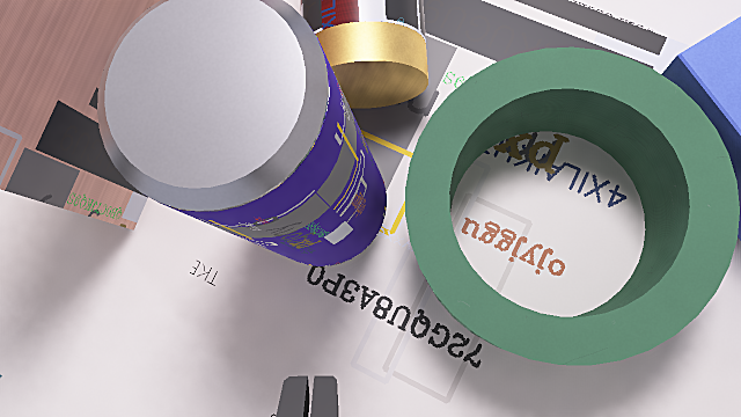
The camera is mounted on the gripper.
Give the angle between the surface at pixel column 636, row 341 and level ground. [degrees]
0
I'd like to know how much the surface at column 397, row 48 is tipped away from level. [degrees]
37
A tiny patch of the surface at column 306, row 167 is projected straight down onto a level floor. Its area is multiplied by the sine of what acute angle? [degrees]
0
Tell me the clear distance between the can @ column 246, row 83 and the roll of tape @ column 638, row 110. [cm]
1.1
